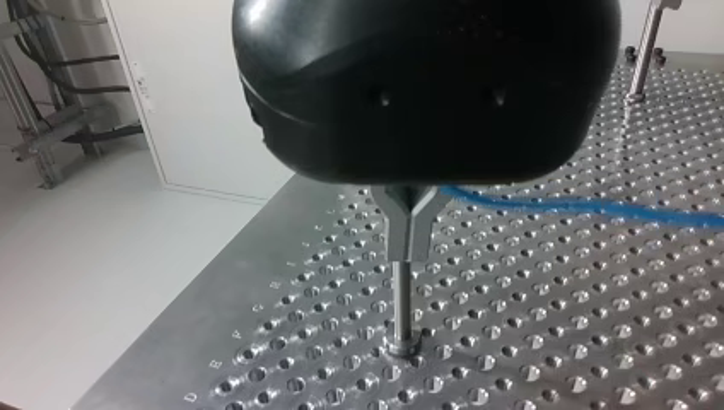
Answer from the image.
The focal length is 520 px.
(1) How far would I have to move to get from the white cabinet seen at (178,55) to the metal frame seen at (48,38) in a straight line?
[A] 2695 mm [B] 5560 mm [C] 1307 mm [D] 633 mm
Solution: [D] 633 mm
